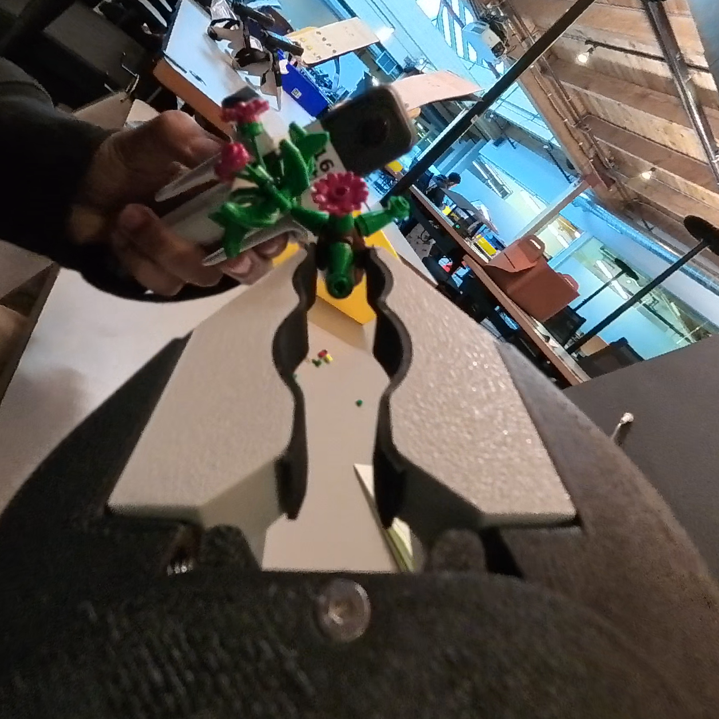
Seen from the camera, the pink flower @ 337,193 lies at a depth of 4.7 in.
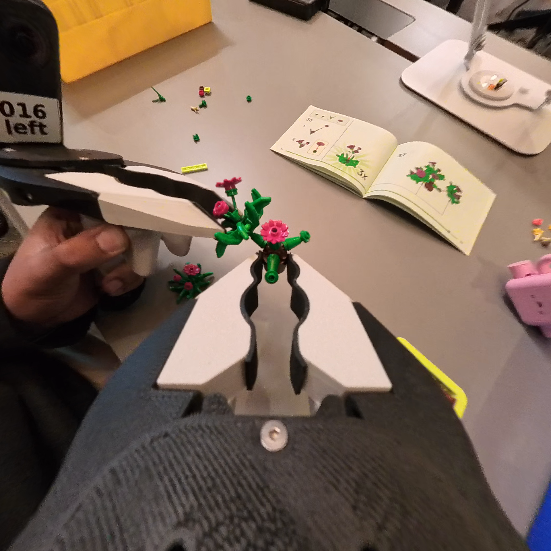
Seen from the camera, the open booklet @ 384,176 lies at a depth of 11.1 in.
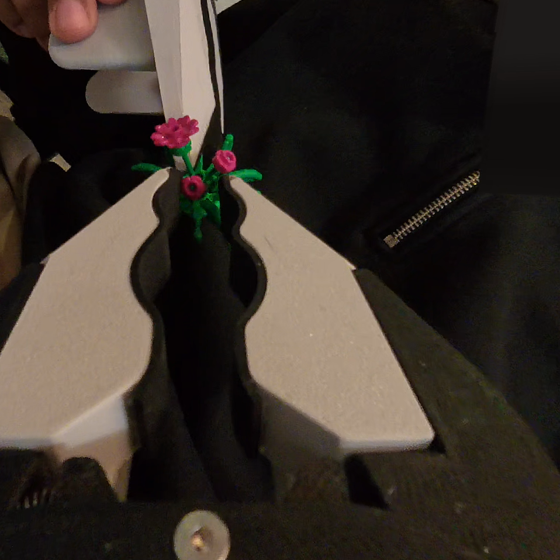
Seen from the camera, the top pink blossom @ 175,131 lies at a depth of 5.4 in.
